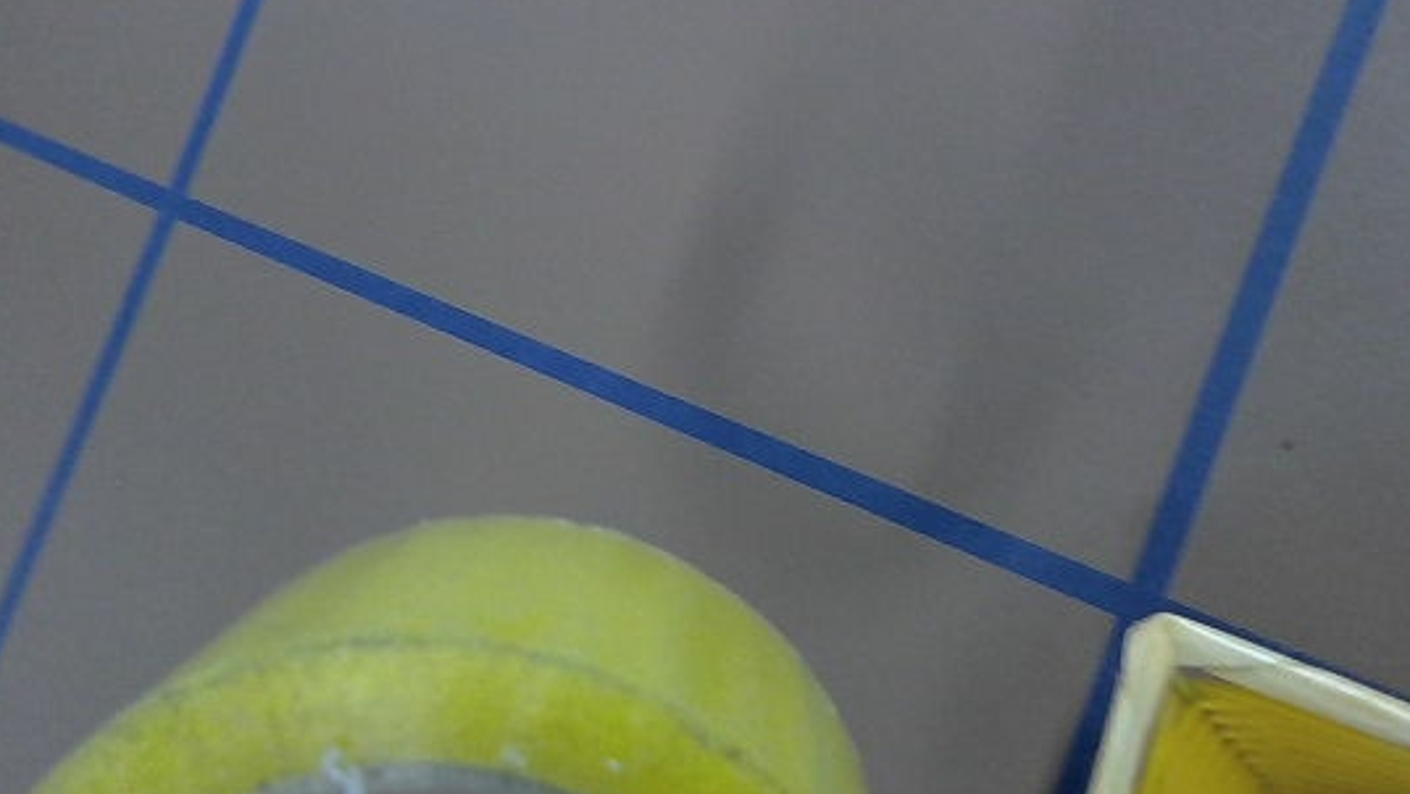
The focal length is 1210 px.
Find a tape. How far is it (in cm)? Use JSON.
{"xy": [553, 663], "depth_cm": 10.8}
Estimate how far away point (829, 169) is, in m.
0.400
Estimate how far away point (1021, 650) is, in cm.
35.2
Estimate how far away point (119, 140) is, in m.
0.512
